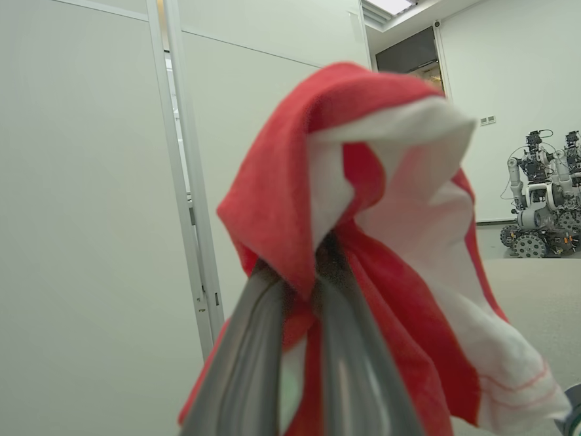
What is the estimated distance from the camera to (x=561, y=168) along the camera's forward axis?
2537 mm

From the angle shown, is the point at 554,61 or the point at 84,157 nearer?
the point at 84,157

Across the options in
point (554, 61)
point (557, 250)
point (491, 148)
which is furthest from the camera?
point (491, 148)

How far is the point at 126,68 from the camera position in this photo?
2.536 feet

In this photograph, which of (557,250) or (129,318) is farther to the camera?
(557,250)

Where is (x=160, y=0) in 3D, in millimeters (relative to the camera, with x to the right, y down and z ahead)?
(-358, -599, 842)

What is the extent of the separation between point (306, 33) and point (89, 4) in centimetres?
77.1

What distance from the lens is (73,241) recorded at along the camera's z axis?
0.677 m

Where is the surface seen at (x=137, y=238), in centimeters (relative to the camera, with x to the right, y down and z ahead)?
(-36.5, 4.7, 76.8)

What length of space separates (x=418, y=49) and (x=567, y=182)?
250.6 centimetres

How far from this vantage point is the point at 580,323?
0.661m

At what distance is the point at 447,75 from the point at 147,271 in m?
4.250

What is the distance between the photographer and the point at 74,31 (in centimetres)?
69.6

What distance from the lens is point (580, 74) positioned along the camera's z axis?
291.5 centimetres

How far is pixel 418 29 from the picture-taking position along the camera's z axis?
154.20 inches

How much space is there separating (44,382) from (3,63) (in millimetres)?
641

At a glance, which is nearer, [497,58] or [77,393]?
[77,393]

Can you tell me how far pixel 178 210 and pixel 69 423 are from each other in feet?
1.664

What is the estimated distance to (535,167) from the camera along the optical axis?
2595 millimetres

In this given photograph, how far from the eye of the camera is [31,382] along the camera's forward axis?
24.10 inches

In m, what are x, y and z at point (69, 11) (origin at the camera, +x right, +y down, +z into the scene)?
(-0.505, -0.471, 0.689)

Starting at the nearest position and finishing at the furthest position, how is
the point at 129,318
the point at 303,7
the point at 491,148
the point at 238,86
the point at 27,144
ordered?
the point at 27,144, the point at 129,318, the point at 238,86, the point at 303,7, the point at 491,148

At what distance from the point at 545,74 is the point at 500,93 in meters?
0.439
